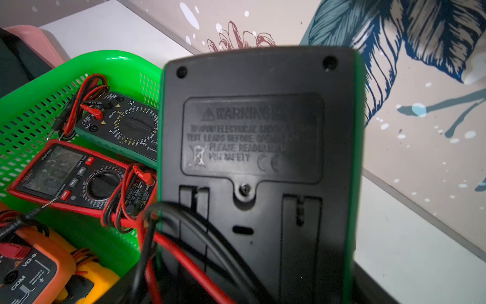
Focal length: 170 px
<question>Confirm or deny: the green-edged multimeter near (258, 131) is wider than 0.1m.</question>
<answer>no</answer>
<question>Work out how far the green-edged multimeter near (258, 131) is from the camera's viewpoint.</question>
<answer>about 6cm</answer>
